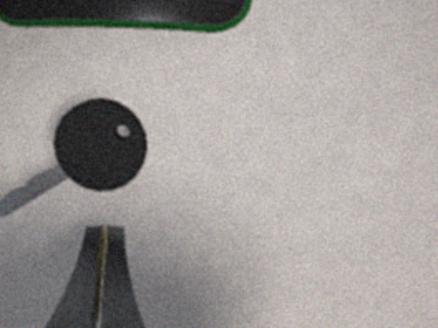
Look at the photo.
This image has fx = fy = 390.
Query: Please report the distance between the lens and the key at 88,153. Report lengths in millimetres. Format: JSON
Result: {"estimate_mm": 107}
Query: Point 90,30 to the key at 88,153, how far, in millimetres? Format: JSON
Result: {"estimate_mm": 35}
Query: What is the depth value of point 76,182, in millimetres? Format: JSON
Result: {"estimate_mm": 110}
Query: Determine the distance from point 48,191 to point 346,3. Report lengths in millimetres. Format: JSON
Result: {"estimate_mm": 106}
